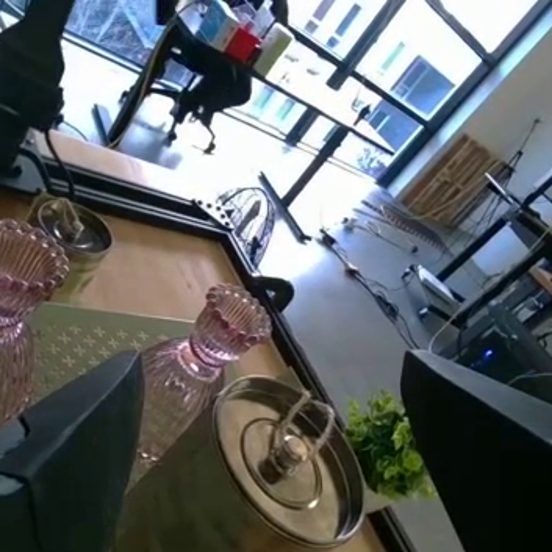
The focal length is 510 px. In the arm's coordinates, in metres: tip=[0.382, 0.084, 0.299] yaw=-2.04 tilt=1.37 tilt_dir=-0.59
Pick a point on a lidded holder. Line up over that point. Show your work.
Lidded holder: pixel (290, 446)
Spot straight below the gripper: below the picture
Offset right in the picture ≈ 0.058 m
Offset up in the picture ≈ 0.053 m
Picture right, in the arm's axes = (cos(yaw), sin(yaw)) = (cos(-2.04), sin(-2.04)) = (-0.452, -0.892)
Picture up, in the arm's axes = (-sin(yaw), cos(yaw)) = (0.892, -0.452)
Move = offset right * picture right + offset up * picture up = 0.058 * (-0.452, -0.892) + 0.053 * (0.892, -0.452) = (0.021, -0.076) m
Goal = tip + move = (0.382, 0.084) + (0.021, -0.076) = (0.403, 0.008) m
Distance to move = sqrt(0.021^2 + (-0.076)^2) = 0.079 m
Lined up before moving (within 0.02 m)? 0.079 >= 0.02, so no
